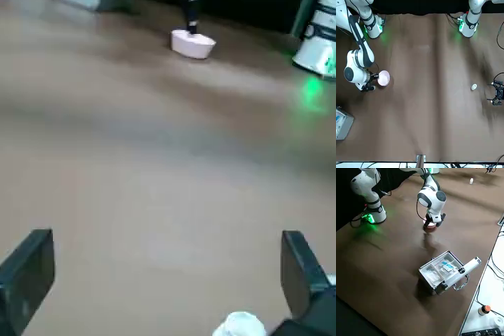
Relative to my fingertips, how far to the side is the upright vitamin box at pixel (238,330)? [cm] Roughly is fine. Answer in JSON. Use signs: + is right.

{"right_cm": 4}

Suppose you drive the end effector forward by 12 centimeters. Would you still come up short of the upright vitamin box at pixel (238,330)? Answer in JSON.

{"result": false}

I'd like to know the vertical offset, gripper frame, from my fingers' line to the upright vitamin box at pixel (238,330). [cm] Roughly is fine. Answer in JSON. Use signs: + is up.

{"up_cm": -9}

